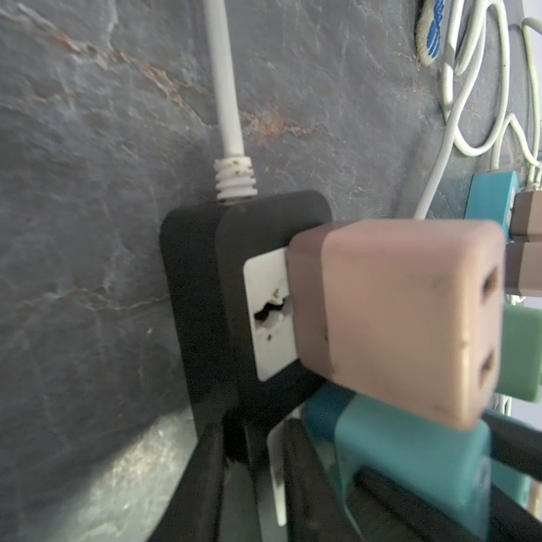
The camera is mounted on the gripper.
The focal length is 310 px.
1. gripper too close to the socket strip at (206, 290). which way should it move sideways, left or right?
right
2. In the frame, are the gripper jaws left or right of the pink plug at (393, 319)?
left
